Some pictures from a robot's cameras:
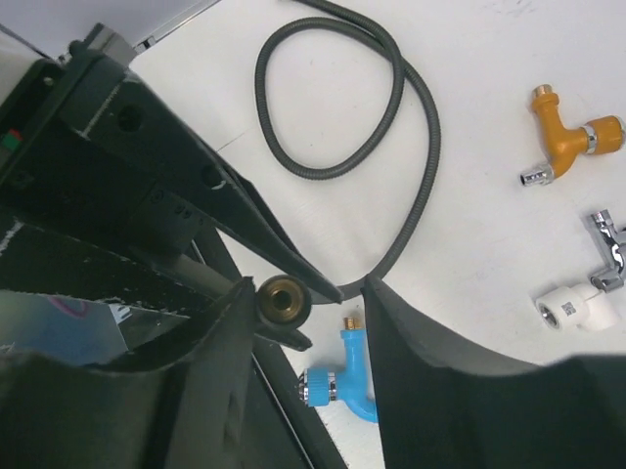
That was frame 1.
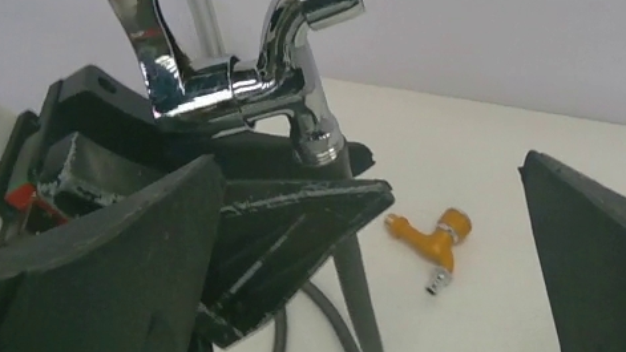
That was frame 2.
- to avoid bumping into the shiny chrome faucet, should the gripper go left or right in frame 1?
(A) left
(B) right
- (A)
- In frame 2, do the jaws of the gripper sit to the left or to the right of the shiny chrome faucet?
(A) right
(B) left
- (A)
